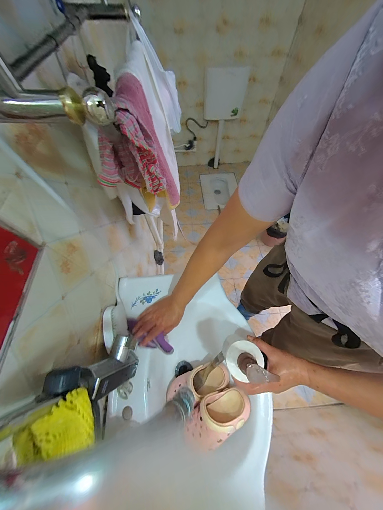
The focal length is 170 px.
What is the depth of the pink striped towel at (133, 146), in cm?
26.7
